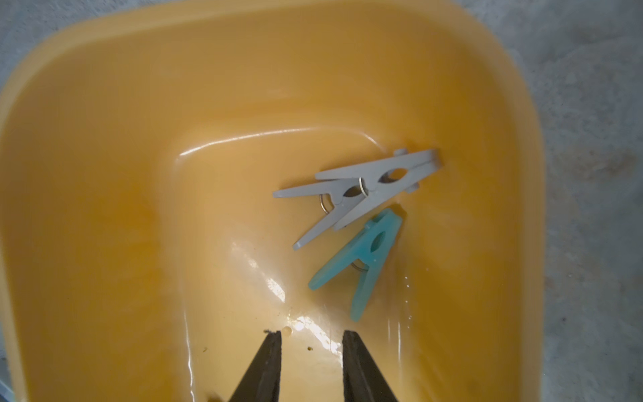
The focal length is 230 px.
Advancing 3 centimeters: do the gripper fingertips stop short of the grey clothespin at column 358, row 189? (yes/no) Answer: Yes.
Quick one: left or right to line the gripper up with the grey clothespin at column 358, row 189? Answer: Right.
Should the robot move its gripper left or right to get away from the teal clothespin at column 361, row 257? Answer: Left.
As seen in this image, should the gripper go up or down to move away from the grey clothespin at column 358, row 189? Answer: Down.
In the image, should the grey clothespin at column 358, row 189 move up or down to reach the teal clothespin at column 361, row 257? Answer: Down.
